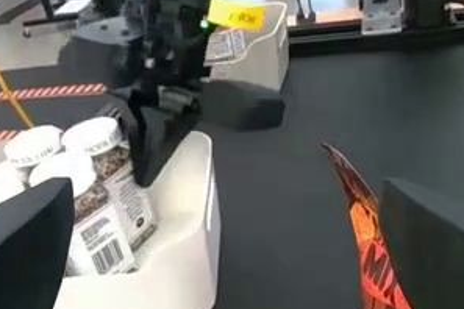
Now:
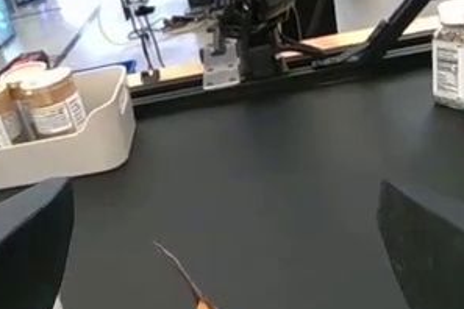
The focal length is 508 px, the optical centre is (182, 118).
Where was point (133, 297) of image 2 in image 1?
[281, 208]
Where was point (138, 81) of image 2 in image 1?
[293, 22]
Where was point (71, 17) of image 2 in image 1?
out of view
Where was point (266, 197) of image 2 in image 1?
[420, 140]
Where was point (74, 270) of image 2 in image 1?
[227, 180]
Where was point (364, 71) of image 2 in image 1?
out of view
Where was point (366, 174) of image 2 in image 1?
out of view
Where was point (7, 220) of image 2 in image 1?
on the gripper
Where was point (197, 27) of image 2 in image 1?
out of view
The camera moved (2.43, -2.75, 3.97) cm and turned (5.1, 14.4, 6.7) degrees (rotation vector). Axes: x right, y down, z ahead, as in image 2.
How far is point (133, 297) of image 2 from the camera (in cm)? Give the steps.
Match in image 1: (281, 208)
Lens distortion: small
Corrected for the turn = (281, 208) rotated by (-5.1, -14.4, -6.7) degrees = (165, 249)
Parallax in y = 249 − 297 = -48 px
Pixels from centre = 249 − 118 = 131 px
Depth = (focal length × move down − pixels from centre × move ahead) ÷ parallax = (508 × (-2.75) − 131 × 3.97) ÷ (-48) = (-1397 − 520.07) ÷ (-48) = -1917.07 ÷ (-48) = 39.9 cm
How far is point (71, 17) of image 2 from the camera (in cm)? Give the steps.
Match in image 1: out of view, so can't triangulate
Depth ≈ 432.6 cm
